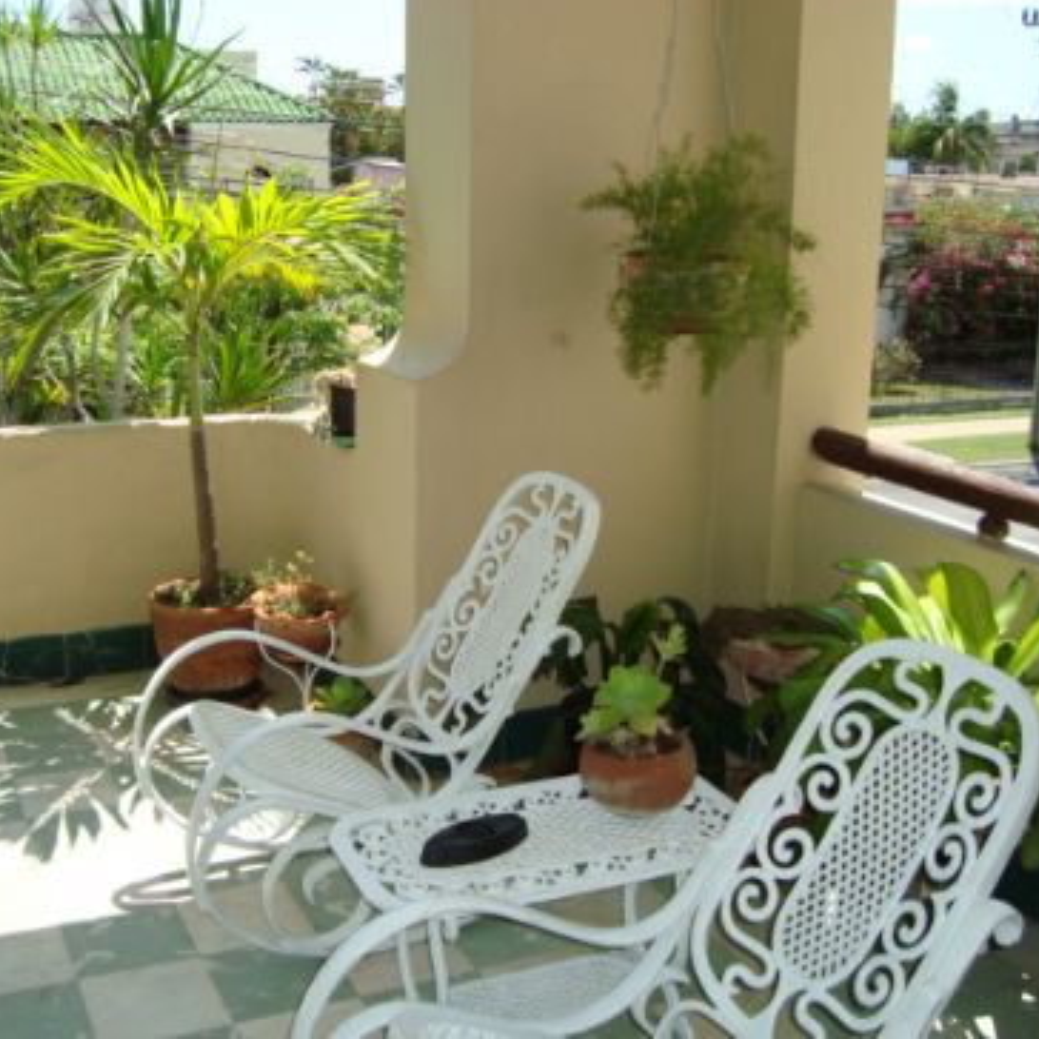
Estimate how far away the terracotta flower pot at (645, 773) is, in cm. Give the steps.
Edges: (582, 782), (697, 768)
True span ≈ 21.9 cm
Span in the image = √((697 − 582)² + (782 − 768)²) = 116 px
Focal length ≈ 1380 px
Depth = focal length × true span / span in the image = 1380 × 21.9 / 116 = 260.5 cm
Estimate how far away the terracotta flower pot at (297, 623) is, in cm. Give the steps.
Edges: (252, 610), (342, 610)
True span ≈ 28.4 cm
Span in the image = 342 − 252 = 90 px
Depth = focal length × true span / span in the image = 1380 × 28.4 / 90 = 435.5 cm
